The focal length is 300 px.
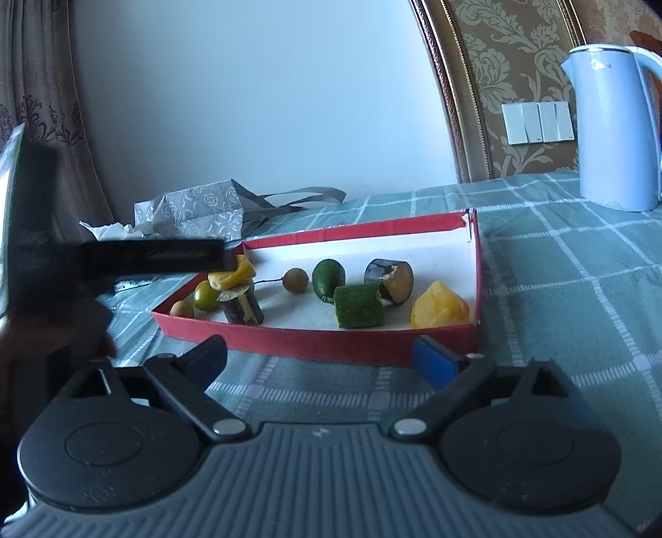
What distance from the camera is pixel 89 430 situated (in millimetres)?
47

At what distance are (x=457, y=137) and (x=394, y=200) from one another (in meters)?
0.207

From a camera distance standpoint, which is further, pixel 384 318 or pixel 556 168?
pixel 556 168

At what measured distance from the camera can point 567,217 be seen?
290 mm

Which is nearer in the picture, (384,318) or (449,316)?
(449,316)

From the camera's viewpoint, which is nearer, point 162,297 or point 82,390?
point 82,390

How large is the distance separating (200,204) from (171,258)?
1.522 ft

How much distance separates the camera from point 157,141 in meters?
0.873

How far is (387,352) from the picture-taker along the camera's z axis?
0.180m

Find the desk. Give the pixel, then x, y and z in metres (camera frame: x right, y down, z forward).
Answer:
(579, 290), at (0.210, 0.021, 0.182)

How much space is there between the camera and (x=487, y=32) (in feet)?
1.424

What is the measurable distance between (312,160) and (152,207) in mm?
412

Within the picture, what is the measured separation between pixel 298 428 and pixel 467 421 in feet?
0.123

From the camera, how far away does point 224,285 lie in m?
0.287

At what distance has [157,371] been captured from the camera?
0.255 ft

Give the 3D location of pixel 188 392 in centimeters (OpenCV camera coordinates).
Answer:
(-3.4, 3.4, 7.1)

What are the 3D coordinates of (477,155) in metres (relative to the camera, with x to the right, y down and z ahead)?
(0.331, -0.226, 0.559)

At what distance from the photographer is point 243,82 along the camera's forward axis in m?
0.719
